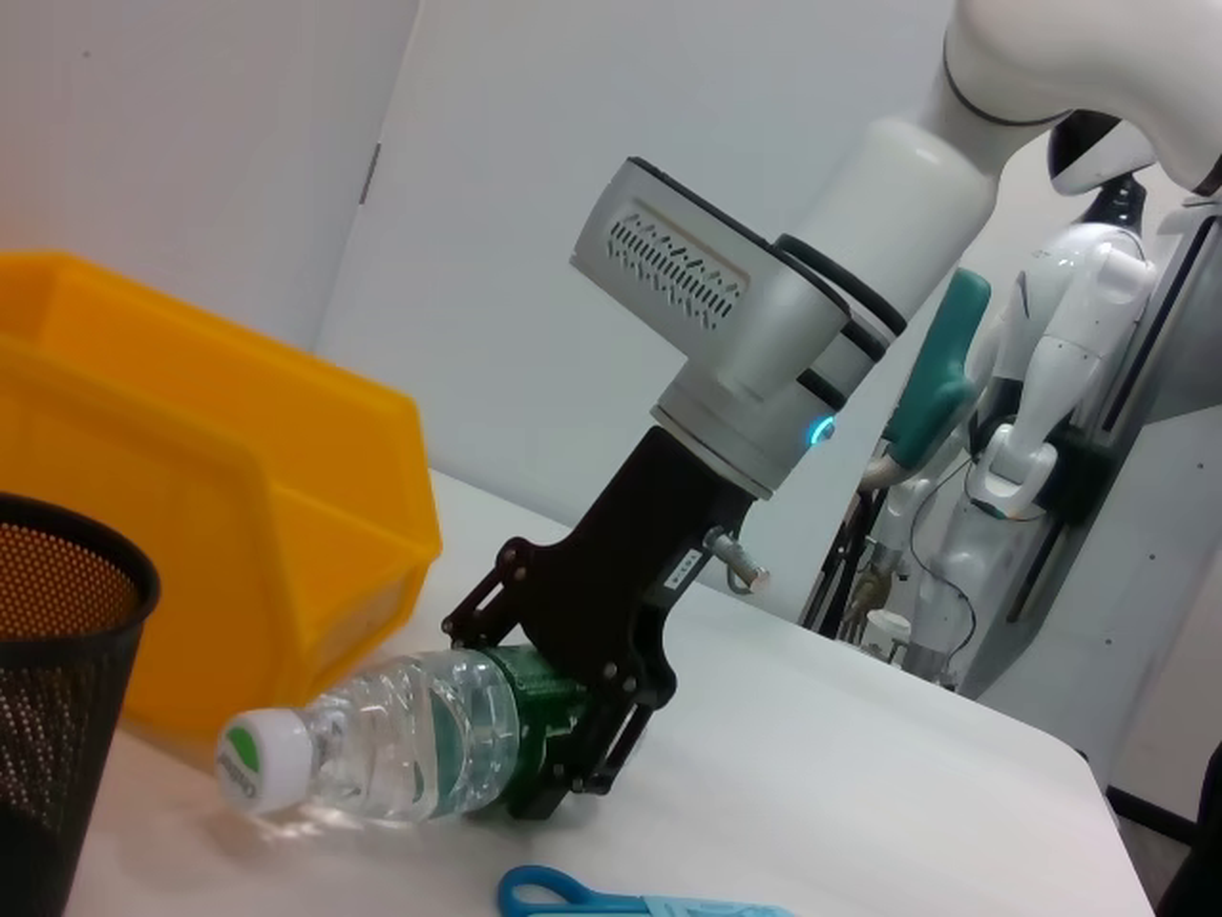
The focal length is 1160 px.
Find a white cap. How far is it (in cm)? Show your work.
Position in the image: (264, 746)
Edges: (265, 709), (265, 812)
Size in the image = 812 − 709 = 103 px
True size ≈ 3.2 cm
Depth = focal length × true size ÷ size in the image = 1160 × 3.2 ÷ 103 = 36.0 cm
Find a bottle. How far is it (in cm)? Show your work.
Position in the image: (417, 740)
Edges: (218, 775), (582, 707)
Size in the image = √((582 − 218)² + (775 − 707)²) = 370 px
True size ≈ 14.0 cm
Depth = focal length × true size ÷ size in the image = 1160 × 14.0 ÷ 370 = 43.9 cm
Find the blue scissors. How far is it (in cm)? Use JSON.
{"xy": [558, 879], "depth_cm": 41.9}
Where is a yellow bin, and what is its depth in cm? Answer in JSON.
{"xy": [264, 472], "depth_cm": 38.9}
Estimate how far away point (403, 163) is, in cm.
81.5
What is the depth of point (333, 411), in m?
0.516
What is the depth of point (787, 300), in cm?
38.3
